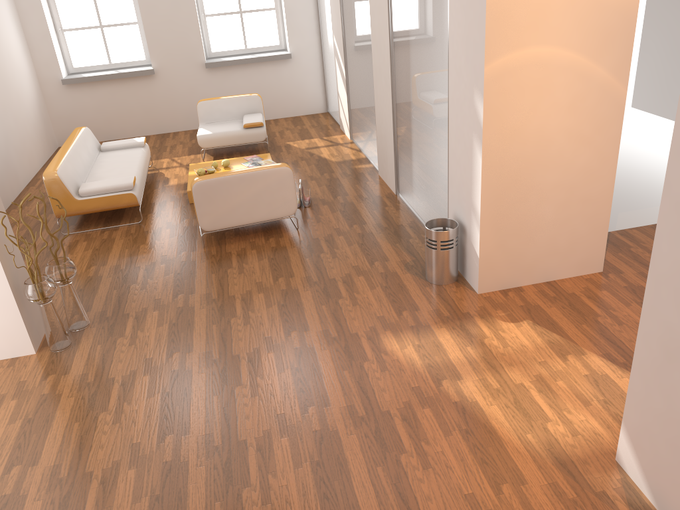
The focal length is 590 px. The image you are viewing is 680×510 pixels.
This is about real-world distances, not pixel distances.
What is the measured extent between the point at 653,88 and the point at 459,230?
5345 mm

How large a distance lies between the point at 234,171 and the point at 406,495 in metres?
3.32

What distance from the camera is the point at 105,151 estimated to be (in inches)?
289

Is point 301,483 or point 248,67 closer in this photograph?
point 301,483

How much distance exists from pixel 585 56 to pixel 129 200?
14.3 ft

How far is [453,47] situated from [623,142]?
23.1 feet

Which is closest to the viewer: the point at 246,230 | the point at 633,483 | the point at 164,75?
the point at 633,483

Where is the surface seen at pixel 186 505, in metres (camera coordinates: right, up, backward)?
(-0.74, -1.20, -2.83)

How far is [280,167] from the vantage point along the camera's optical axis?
5.27m

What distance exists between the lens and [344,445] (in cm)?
309

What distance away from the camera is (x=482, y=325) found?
3964mm

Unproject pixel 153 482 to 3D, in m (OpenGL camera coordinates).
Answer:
(-0.94, -1.15, -2.97)

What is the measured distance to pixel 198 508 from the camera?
2807 mm

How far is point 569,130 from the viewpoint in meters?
3.89

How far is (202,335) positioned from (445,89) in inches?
98.6

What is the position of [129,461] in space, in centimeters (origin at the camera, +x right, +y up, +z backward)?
(-111, -109, -311)

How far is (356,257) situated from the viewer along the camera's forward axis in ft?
16.4

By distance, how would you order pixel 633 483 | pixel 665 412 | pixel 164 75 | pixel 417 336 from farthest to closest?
pixel 164 75 → pixel 417 336 → pixel 633 483 → pixel 665 412

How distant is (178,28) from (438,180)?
581cm

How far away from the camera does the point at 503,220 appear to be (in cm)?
409

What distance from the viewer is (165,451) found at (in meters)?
3.16

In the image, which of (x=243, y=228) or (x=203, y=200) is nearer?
(x=203, y=200)

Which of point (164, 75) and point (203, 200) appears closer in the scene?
point (203, 200)
